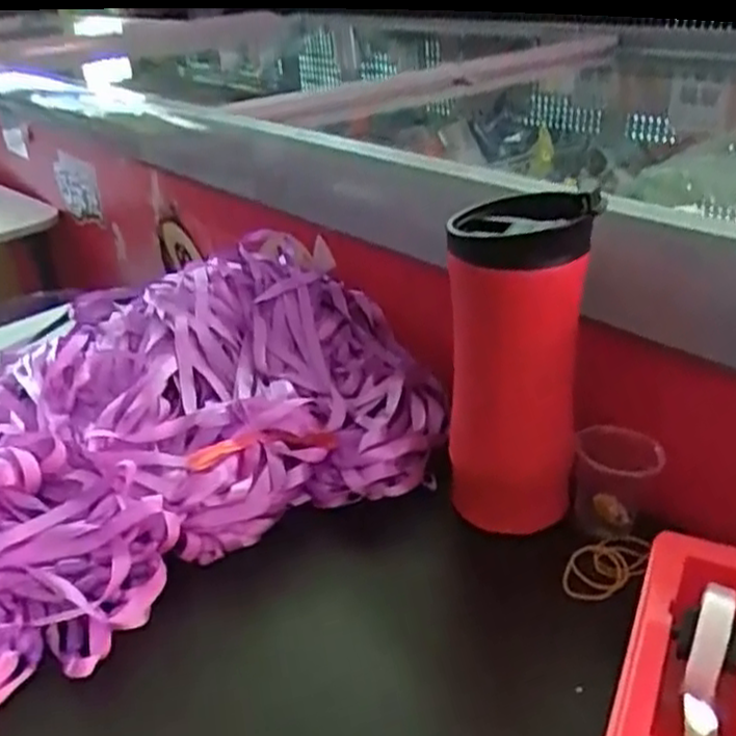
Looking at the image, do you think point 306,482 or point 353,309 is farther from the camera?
point 353,309

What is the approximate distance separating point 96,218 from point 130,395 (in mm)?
818

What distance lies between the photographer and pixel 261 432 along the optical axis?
0.50 meters

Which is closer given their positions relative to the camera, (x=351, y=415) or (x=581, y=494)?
(x=581, y=494)

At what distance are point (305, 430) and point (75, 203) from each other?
3.228 feet

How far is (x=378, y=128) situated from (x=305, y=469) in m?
0.82

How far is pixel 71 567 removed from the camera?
0.44 m

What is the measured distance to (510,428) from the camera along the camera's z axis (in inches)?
17.52

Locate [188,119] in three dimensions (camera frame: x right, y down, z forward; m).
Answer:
(-0.230, -0.319, 0.994)

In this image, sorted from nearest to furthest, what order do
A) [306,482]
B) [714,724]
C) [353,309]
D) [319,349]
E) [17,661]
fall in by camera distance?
[714,724]
[17,661]
[306,482]
[319,349]
[353,309]

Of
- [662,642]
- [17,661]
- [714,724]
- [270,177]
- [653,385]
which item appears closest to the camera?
[714,724]

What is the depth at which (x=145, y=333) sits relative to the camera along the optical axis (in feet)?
1.97

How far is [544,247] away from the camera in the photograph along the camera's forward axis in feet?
1.28

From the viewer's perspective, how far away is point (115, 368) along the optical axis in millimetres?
597

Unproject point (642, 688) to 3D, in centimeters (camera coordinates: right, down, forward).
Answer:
(10.8, 12.5, 30.3)

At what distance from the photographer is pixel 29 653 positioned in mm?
398

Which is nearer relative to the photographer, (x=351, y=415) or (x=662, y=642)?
(x=662, y=642)

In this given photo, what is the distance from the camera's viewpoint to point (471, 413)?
447mm

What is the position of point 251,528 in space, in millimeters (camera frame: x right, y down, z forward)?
(-71, 97, 468)

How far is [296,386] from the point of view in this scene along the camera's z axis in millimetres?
542

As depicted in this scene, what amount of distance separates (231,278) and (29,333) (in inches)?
10.85

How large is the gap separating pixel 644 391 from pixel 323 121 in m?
0.73

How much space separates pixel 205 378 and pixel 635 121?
2.51 meters
